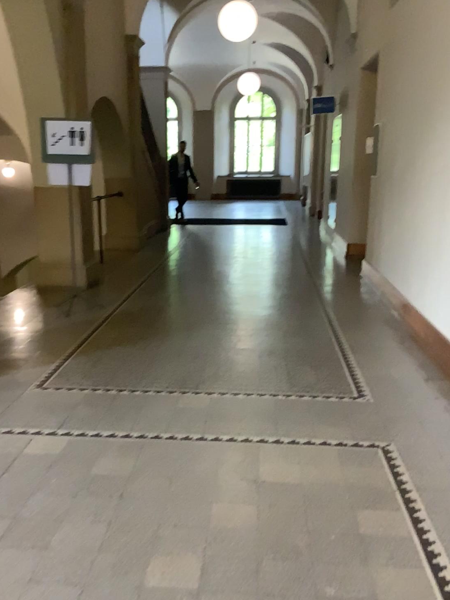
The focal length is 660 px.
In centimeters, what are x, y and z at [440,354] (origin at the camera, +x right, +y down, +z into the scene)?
(146, 37, 450)

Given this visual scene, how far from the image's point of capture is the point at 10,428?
3621mm

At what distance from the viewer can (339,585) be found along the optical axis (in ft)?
7.51

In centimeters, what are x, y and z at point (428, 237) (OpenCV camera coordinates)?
(149, -45, 489)

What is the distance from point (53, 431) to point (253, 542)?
59.2 inches

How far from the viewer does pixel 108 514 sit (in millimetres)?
2723

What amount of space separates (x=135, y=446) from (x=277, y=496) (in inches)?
34.2

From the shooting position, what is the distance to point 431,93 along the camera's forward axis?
4.92 m

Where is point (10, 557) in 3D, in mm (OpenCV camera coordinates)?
(-801, 961, 2396)

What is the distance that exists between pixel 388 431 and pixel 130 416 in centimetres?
148

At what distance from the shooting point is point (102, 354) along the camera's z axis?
4.95m

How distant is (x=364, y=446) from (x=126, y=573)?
62.6 inches

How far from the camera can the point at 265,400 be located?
4.12 meters

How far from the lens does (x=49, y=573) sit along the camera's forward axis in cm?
231

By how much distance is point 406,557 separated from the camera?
2465 mm

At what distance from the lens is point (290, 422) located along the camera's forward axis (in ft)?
12.4
